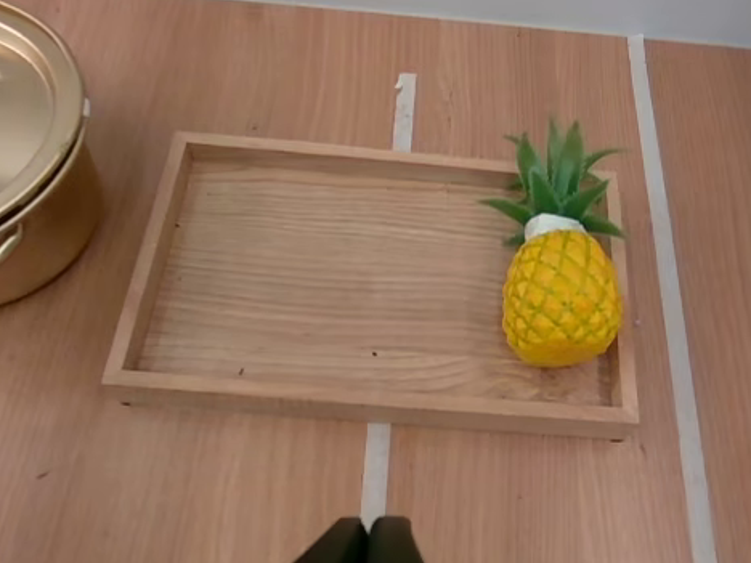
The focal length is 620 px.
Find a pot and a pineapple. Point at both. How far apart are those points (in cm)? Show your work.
Pot: at (12, 185), depth ~ 27.1 cm
Pineapple: at (560, 291), depth ~ 28.4 cm
Difference in the image plane ~ 24.8 cm
Depth difference = 28.4 - 27.1 = 1.3 cm
Total distance = sqrt(difference in the image plane**2 + depth difference**2) = sqrt(24.8**2 + 1.3**2) = 24.8 cm
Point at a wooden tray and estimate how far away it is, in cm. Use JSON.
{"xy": [315, 278], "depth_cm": 34.2}
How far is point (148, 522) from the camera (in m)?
0.293
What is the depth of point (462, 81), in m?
0.421
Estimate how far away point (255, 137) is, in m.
0.389
